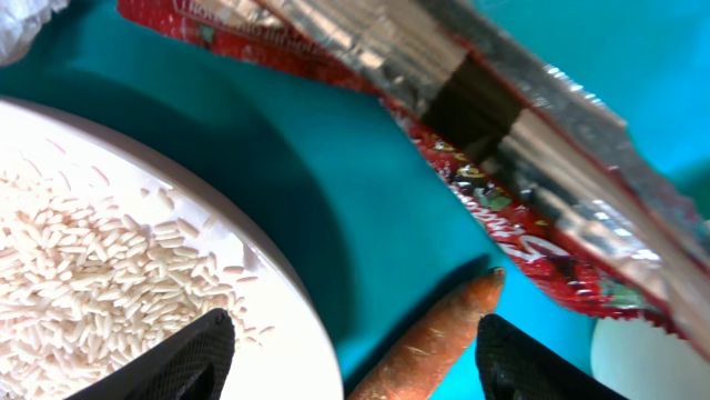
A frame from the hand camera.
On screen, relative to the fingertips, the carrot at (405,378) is lower.
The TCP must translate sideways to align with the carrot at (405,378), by 1.7 centimeters right.
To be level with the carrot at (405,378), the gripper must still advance 0.7 centimeters.
